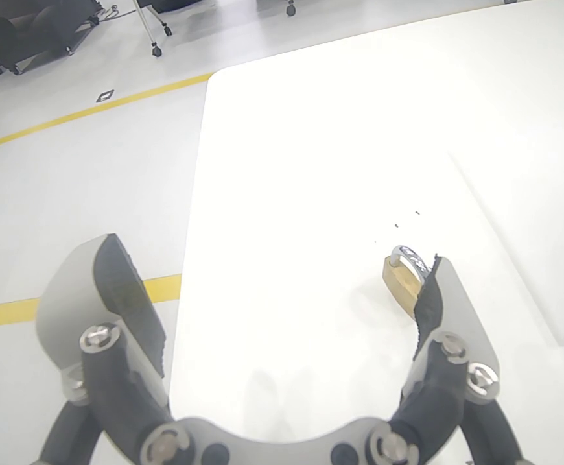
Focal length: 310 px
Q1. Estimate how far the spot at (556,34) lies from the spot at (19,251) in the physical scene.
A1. That's roughly 192.8 cm.

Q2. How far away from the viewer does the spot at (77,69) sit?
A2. The camera is 261.5 cm from the spot at (77,69).

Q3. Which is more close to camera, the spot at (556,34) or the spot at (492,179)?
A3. The spot at (492,179), I think.

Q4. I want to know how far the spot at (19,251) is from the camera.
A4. Approximately 141.6 cm.

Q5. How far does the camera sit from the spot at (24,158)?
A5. That's 193.0 cm.

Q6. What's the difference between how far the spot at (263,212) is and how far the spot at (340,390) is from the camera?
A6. by 10.6 cm

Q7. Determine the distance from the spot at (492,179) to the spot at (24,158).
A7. About 249.6 cm, straight-line.

